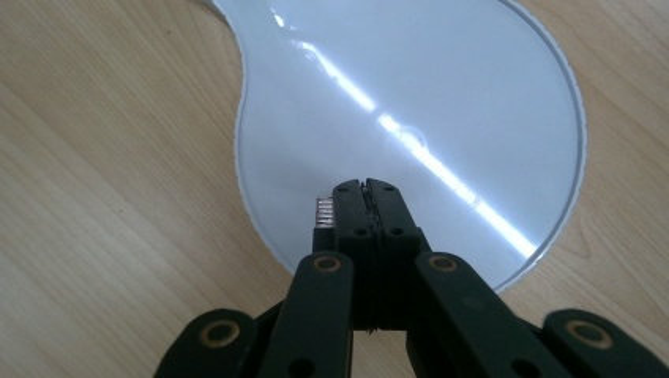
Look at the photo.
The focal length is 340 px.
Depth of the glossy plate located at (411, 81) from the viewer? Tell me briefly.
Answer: The glossy plate located at (411, 81) has a depth from the camera of 17.0 cm.
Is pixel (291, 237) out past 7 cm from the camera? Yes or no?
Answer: Yes
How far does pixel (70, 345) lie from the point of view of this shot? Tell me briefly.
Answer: Seen from the camera, pixel (70, 345) lies at a depth of 19.7 cm.
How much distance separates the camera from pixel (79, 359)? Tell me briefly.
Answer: Looking through the camera, pixel (79, 359) is about 19.7 cm away.
